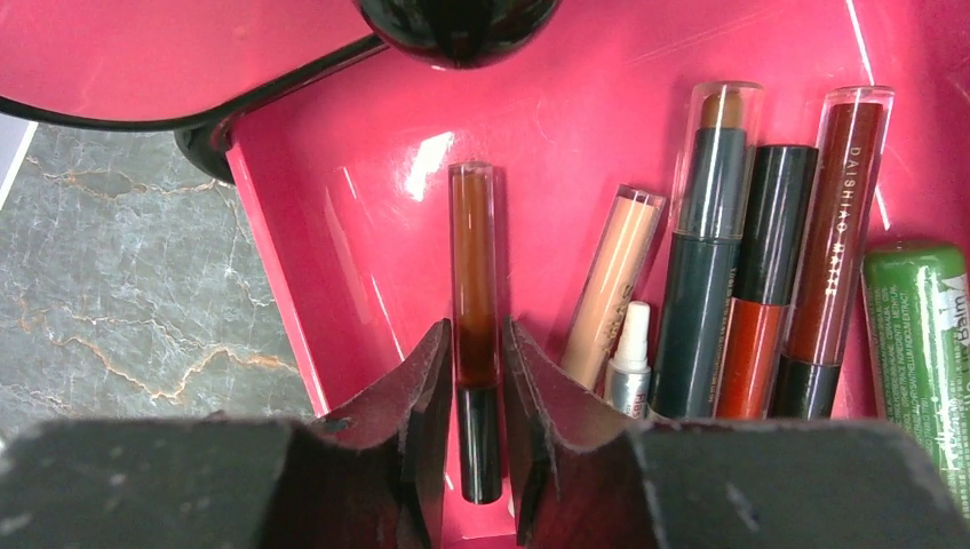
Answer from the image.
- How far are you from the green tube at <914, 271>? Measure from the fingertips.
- 10.7 centimetres
